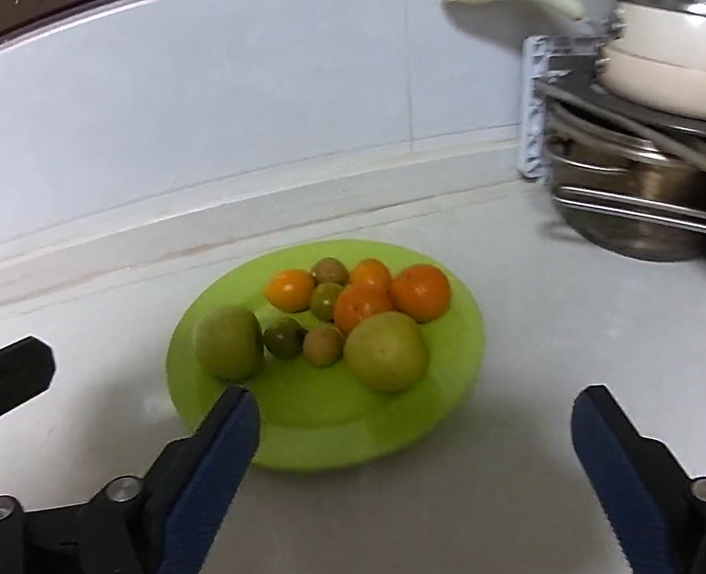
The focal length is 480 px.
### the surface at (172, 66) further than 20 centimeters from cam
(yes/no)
Yes.

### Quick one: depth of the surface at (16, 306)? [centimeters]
About 43.5 centimeters from the camera.

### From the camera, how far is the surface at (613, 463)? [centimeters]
I'd estimate 8.5 centimeters.

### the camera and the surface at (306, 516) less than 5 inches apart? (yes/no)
No.

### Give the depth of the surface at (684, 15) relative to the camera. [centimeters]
Depth: 26.3 centimeters.

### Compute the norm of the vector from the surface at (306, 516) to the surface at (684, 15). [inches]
That's roughly 17.2 inches.

